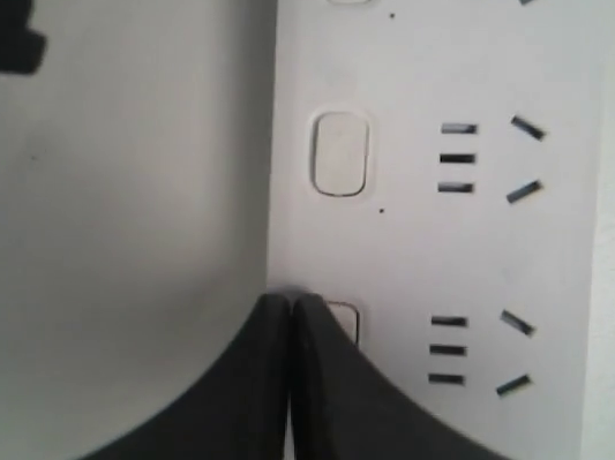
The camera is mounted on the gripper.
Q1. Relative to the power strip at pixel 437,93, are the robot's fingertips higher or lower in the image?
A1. The robot's fingertips are lower in the image.

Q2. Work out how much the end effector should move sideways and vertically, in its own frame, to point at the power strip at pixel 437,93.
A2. It's 3.0 cm to the right and 5.2 cm up in the gripper's frame.

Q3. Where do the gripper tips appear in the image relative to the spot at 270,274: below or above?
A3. The gripper tips appear below the spot at 270,274 in the image.

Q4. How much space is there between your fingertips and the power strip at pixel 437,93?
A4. 6.3 cm, roughly.

